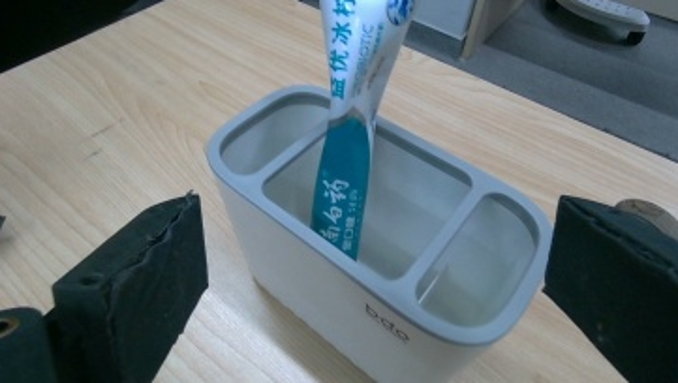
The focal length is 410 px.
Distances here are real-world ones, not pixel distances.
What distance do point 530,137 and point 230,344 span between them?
0.296 metres

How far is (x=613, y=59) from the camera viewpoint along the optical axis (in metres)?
1.510

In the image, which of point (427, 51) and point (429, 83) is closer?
point (429, 83)

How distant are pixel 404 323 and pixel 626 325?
0.081 m

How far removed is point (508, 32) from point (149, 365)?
5.960 ft

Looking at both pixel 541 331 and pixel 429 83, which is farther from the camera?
pixel 429 83

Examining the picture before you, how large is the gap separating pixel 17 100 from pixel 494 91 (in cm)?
45.6

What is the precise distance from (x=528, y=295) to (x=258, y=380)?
0.158 m

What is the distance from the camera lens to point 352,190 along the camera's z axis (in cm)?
18.9

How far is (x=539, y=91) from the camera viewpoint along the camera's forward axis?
1.385 meters

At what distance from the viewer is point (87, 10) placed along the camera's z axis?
4.362 feet

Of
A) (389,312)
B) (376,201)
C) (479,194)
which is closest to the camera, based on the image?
(389,312)

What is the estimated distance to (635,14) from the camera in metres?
1.519

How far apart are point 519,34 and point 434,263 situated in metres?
1.727

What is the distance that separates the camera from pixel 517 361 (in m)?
0.241

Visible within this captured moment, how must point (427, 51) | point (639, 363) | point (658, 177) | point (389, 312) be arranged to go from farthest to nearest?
1. point (427, 51)
2. point (658, 177)
3. point (389, 312)
4. point (639, 363)

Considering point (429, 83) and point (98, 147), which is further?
point (429, 83)

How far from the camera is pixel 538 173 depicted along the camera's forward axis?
13.11 inches

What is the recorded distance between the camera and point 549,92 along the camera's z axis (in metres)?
1.381

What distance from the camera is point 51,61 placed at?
1.369ft

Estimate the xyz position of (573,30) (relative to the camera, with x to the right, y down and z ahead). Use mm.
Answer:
(950, -650, 1628)

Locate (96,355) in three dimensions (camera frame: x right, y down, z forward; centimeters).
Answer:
(-3.6, 2.5, 6.1)

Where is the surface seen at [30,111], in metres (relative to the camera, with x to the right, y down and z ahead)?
(-0.282, -0.073, 0.371)
